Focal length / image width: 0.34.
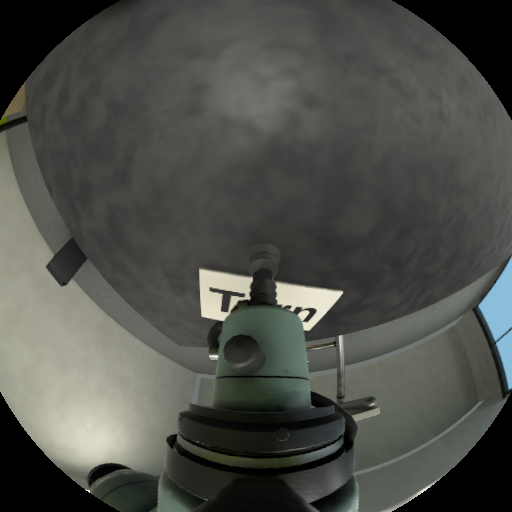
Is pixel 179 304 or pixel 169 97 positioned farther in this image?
pixel 179 304

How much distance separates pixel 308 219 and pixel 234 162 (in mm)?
86

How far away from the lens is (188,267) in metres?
0.209

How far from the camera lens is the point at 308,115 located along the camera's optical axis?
3.95 inches

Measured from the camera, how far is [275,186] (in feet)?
0.467

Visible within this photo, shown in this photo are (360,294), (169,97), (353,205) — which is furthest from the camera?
(360,294)

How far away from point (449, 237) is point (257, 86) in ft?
1.087

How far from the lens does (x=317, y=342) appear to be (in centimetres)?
210.2

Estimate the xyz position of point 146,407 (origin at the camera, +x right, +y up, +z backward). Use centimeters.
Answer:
(-218.9, -302.8, -204.0)

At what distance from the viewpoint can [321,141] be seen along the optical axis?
0.372ft

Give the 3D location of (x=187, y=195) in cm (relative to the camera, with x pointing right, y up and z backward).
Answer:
(-6.4, 5.7, -14.9)

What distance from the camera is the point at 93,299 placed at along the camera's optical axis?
184.7cm

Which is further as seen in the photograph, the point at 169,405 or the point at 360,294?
the point at 169,405

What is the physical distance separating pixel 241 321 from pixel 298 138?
13.4cm

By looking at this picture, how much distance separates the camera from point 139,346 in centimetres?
258.9

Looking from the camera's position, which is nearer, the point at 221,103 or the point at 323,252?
the point at 221,103

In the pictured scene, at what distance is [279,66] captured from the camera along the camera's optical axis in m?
0.074

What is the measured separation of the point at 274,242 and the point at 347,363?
439.8cm

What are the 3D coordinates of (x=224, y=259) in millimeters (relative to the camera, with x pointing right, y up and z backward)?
(-36, -4, -198)

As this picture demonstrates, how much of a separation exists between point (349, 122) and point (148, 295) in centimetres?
35.7

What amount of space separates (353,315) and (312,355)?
2813 millimetres

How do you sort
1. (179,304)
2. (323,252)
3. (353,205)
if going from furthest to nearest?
(179,304)
(323,252)
(353,205)

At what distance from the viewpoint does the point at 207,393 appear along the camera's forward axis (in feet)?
13.479
